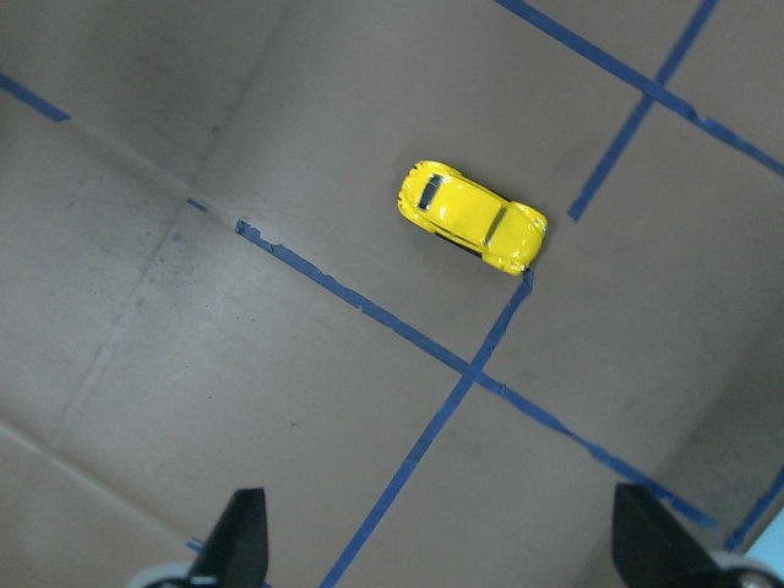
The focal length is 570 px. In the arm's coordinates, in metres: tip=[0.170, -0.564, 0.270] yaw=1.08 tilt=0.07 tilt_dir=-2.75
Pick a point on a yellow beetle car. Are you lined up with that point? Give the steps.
Yellow beetle car: pixel (447, 205)
Going straight down, the gripper lands at: (431, 352)
Offset right in the image ≈ 0.013 m
Offset up in the image ≈ 0.108 m
Image right, in the arm's axes = (cos(yaw), sin(yaw)) = (cos(1.08), sin(1.08)) = (0.471, 0.882)
Image up, in the arm's axes = (-sin(yaw), cos(yaw)) = (-0.882, 0.471)
Move = offset right × image right + offset up × image up = 0.013 × (0.471, 0.882) + 0.108 × (-0.882, 0.471) = (-0.089, 0.062) m
New position = tip + move = (0.170, -0.564) + (-0.089, 0.062) = (0.081, -0.502) m
Distance to move = √((-0.089)² + 0.062²) = 0.108 m
Lined up (within 0.02 m)? 0.108 ≥ 0.02, so no
